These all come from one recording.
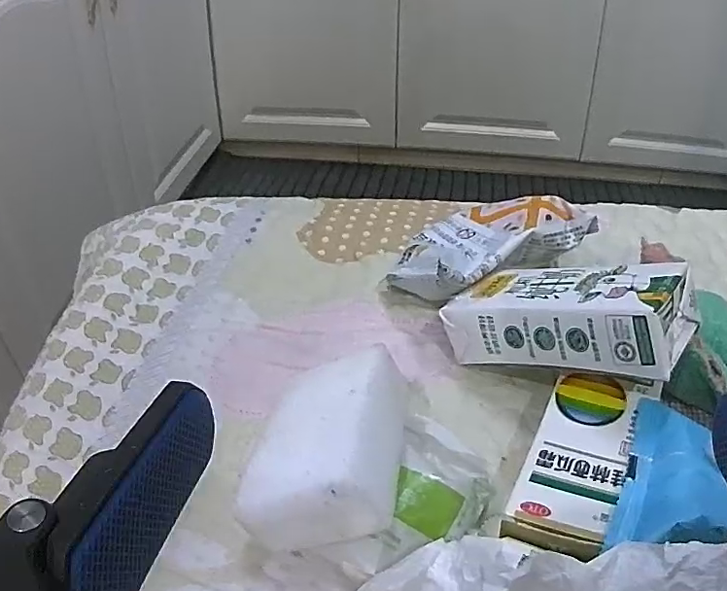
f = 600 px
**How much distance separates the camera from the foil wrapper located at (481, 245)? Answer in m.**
Estimated at 0.336 metres.

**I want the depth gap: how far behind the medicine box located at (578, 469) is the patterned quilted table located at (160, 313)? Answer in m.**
0.128 metres farther.

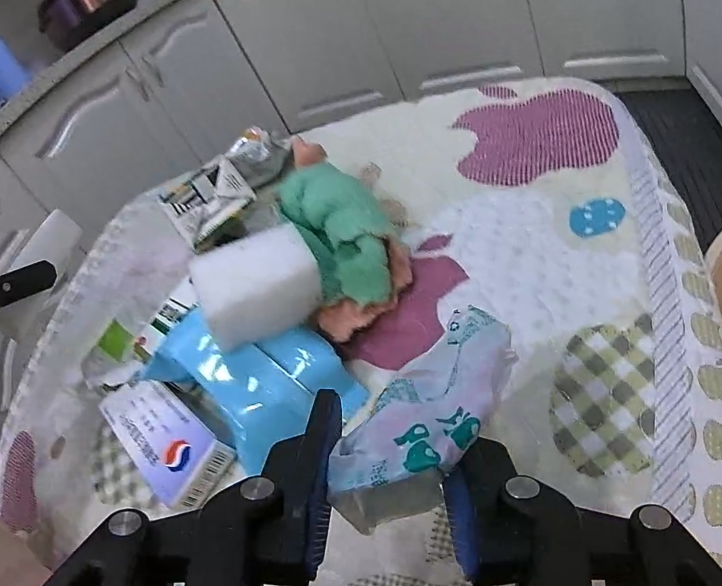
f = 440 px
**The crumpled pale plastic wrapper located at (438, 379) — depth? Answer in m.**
Its depth is about 0.100 metres.

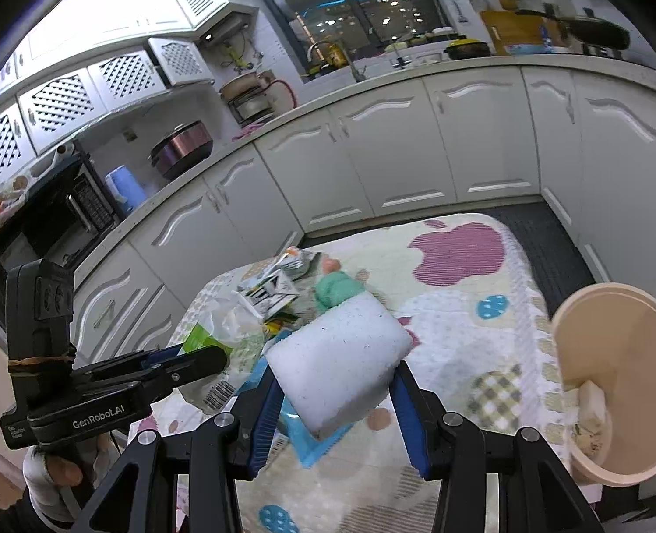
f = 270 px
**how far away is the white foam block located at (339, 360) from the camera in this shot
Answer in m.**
Maybe 0.099 metres.

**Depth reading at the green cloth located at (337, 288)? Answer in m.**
Its depth is about 0.279 metres.

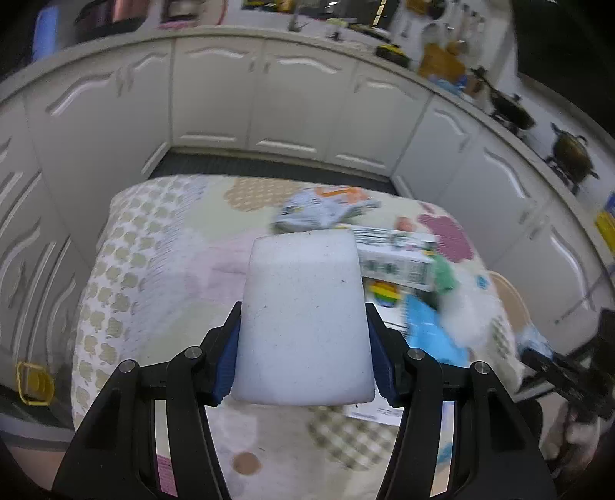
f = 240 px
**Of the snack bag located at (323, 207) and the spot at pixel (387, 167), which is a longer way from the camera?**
That would be the spot at pixel (387, 167).

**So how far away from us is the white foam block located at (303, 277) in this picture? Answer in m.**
I'd say 0.110 metres.

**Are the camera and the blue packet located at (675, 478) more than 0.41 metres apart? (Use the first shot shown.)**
no

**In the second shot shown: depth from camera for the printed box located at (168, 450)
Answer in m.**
Maybe 0.205 metres.

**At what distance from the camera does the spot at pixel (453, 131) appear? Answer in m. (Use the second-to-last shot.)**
The depth is 1.021 metres.

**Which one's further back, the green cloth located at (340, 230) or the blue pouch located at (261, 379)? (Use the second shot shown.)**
The green cloth lies farther out.

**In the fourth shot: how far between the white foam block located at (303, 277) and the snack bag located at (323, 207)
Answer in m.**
About 0.168 metres, straight-line.

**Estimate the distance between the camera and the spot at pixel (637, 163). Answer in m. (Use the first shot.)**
1.351 metres or so.

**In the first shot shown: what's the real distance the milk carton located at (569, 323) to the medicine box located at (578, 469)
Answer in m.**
Looks like 0.063 metres.

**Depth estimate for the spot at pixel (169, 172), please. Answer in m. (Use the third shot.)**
I'd say 1.114 metres.

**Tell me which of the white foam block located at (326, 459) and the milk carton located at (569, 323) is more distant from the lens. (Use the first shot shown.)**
The milk carton is the farther one.

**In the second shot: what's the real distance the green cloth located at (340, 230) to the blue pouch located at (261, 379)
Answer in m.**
The distance is about 0.093 metres.

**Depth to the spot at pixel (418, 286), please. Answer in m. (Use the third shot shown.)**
The camera is 0.295 metres from the spot at pixel (418, 286).

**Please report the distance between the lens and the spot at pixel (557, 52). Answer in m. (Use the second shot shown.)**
Estimated at 1.061 metres.

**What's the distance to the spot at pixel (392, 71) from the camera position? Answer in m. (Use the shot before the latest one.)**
Depth: 1.224 metres.

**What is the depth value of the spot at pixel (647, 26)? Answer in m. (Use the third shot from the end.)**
Roughly 0.885 metres from the viewpoint.

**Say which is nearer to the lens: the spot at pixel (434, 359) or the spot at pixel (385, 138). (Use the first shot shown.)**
The spot at pixel (434, 359) is nearer the lens.

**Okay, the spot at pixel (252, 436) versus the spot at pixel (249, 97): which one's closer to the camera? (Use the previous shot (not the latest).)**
Should be the spot at pixel (252, 436).

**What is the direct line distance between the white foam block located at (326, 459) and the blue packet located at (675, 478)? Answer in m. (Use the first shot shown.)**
That's roughly 0.137 metres.

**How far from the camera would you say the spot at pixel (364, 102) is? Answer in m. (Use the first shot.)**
That's 1.379 metres.

